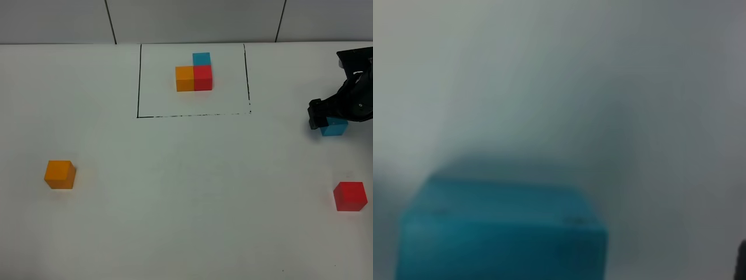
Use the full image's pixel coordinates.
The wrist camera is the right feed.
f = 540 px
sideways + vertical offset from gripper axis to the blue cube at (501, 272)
left 0.3 cm; up 0.8 cm
